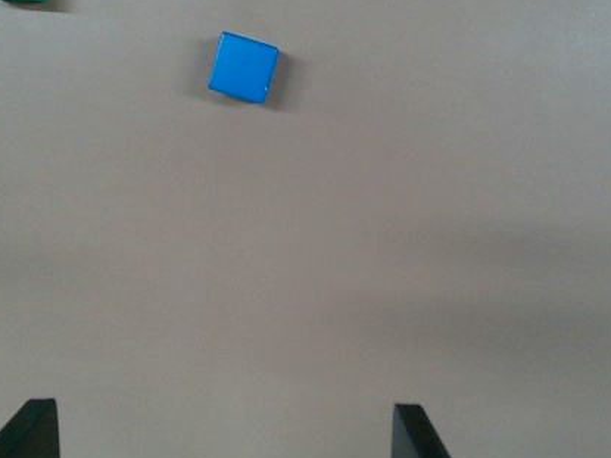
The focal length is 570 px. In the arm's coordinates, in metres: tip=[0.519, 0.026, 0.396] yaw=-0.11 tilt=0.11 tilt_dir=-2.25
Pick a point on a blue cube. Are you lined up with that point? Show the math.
Blue cube: at (243, 67)
Going straight down, the gripper lands at: (278, 184)
Error right in the picture ≈ -0.027 m
Error up in the picture ≈ 0.110 m
Picture right, in the arm's axes = (cos(yaw), sin(yaw)) = (cos(-0.11), sin(-0.11)) = (0.994, -0.110)
Picture up, in the arm's axes = (-sin(yaw), cos(yaw)) = (0.110, 0.994)
Move = error right · picture right + error up · picture up = -0.027 · (0.994, -0.110) + 0.110 · (0.110, 0.994) = (-0.015, 0.112) m
New position = tip + move = (0.519, 0.026) + (-0.015, 0.112) = (0.504, 0.138) m
Distance to move = √((-0.015)² + 0.112²) = 0.113 m
Lined up (within 0.02 m)? 0.113 ≥ 0.02, so no
